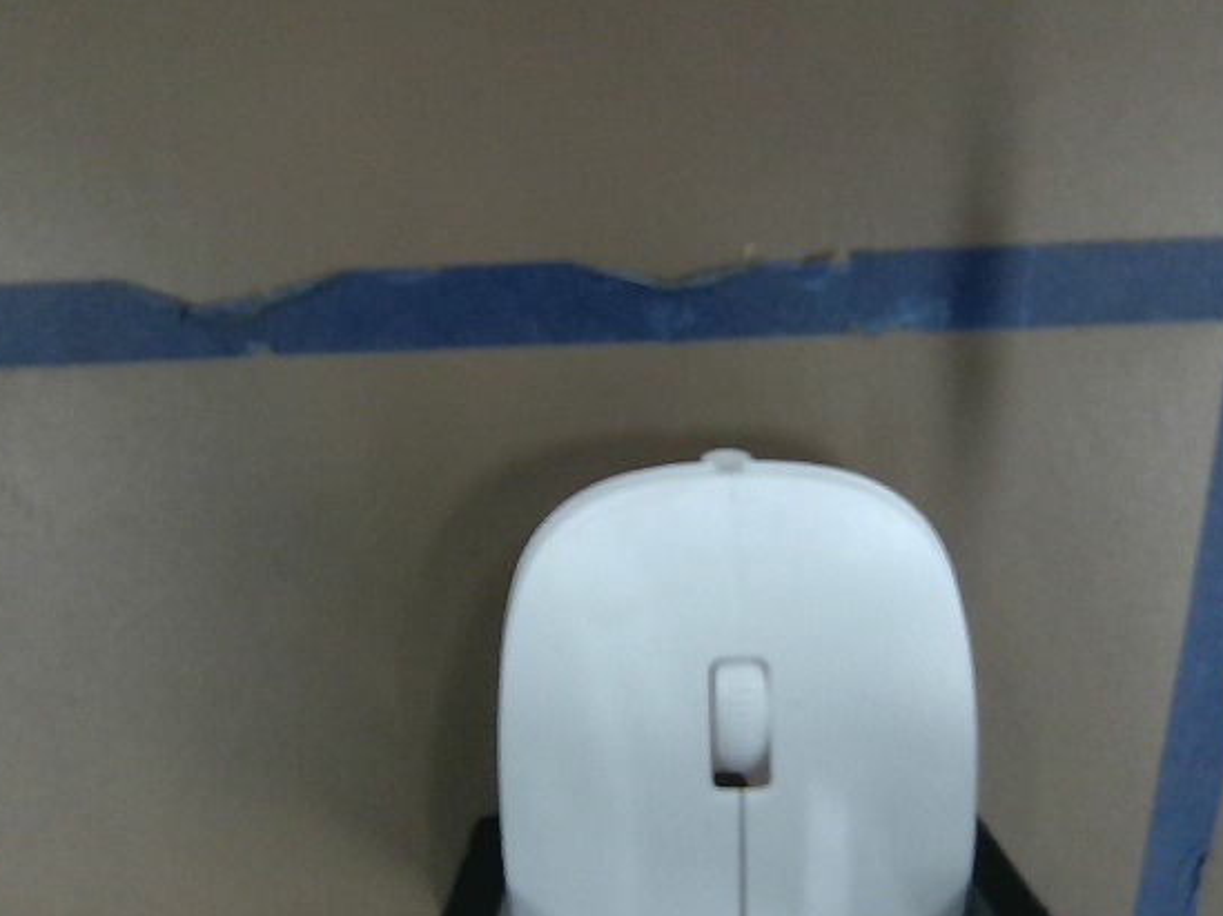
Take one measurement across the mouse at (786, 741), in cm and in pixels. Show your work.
True size ≈ 5.7 cm
Opposite edges: (499, 734), (977, 746)
Size in pixels = √((977 - 499)² + (746 - 734)²) = 478 px
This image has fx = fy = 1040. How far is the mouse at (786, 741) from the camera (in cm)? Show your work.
Distance = focal length · true size / size in pixels = 1040 · 5.7 / 478 = 12.4 cm
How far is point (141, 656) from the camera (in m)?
0.14
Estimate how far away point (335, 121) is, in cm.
11.6
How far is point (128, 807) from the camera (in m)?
0.15
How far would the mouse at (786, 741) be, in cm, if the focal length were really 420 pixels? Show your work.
Distance = focal length · true size / size in pixels = 420 · 5.7 / 478 = 5.0 cm
